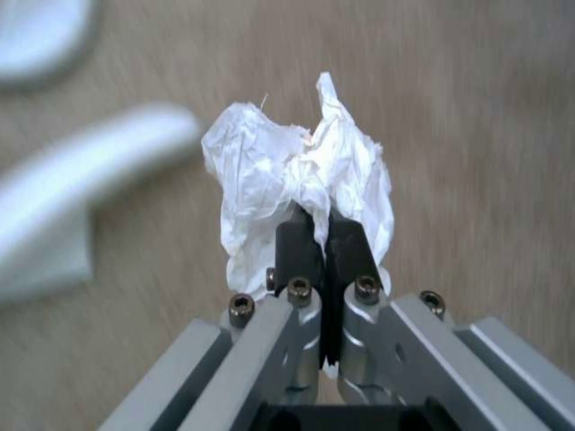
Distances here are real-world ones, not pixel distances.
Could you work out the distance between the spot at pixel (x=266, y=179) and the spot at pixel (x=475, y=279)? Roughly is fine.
10 inches.
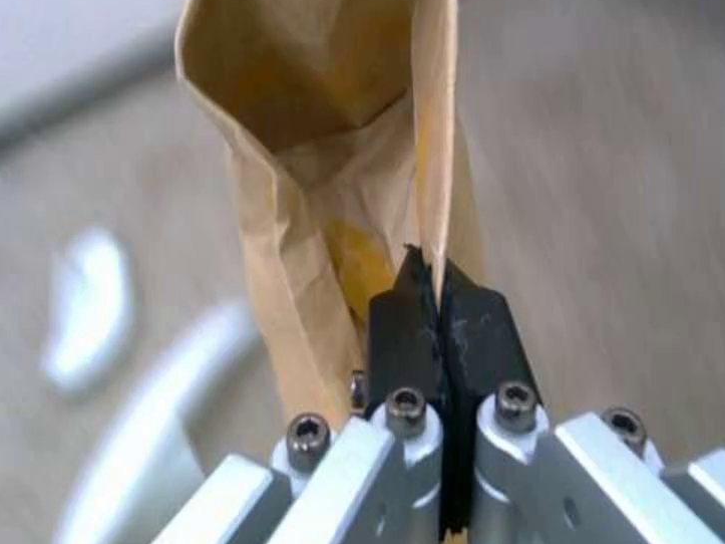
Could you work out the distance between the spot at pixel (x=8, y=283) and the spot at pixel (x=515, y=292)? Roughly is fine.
34 inches.
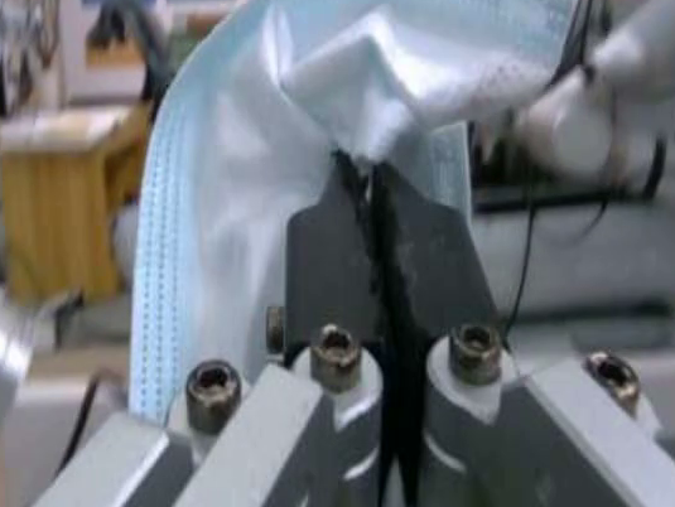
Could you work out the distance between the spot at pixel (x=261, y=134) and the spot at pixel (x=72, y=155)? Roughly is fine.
82 inches.
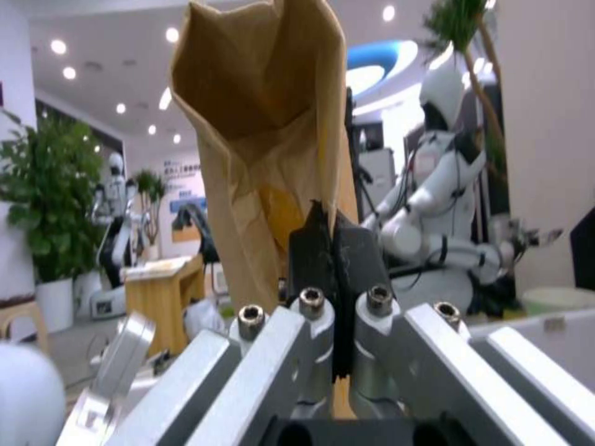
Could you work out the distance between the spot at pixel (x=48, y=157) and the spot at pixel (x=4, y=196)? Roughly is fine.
18 inches.
